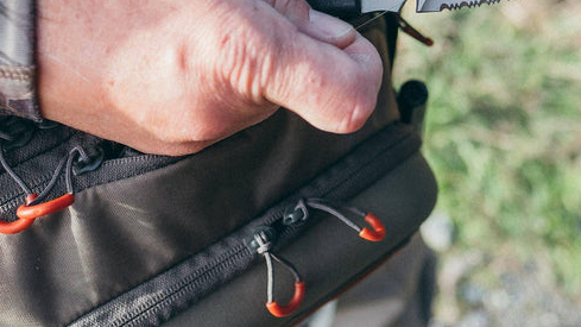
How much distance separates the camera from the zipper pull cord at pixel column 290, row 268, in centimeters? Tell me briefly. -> Around 36.4 cm.
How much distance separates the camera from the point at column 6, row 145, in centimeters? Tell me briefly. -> Around 33.5 cm.
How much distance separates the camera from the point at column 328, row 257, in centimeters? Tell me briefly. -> Around 37.8 cm.
